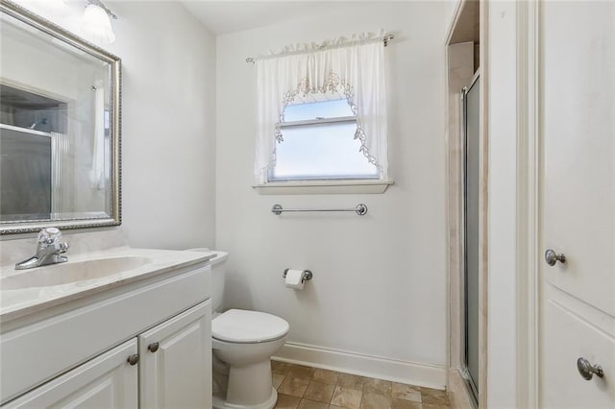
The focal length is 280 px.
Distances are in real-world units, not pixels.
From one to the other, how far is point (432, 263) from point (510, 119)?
1129 millimetres

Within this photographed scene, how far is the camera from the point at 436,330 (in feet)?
5.61

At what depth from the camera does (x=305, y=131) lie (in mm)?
2002

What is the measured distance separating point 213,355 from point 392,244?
1251 millimetres

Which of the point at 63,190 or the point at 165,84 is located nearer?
the point at 63,190

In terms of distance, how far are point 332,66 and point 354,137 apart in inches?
19.1

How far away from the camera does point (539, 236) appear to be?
2.28 feet

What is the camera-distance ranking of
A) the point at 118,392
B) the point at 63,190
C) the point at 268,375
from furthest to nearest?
the point at 268,375 > the point at 63,190 > the point at 118,392

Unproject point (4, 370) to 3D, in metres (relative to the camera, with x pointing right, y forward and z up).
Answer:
(-0.63, 0.58, -0.34)

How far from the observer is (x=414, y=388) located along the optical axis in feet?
5.53

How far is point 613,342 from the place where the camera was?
487 mm

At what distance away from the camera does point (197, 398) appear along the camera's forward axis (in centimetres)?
117

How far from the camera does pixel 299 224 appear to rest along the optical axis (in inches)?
76.9

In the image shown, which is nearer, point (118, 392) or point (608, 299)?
point (608, 299)

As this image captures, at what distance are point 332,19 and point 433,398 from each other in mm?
2444

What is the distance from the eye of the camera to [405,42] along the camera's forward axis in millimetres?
1748

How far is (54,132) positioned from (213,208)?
42.6 inches

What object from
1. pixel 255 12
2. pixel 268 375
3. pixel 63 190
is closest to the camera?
pixel 63 190

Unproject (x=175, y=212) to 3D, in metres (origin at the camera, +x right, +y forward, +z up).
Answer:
(-0.84, 1.77, -0.05)

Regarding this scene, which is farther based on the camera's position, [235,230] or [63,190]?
[235,230]

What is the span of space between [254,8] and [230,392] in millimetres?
2342

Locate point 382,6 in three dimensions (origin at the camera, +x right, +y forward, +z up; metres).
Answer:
(0.48, 1.78, 1.27)

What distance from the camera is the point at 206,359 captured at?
3.99ft
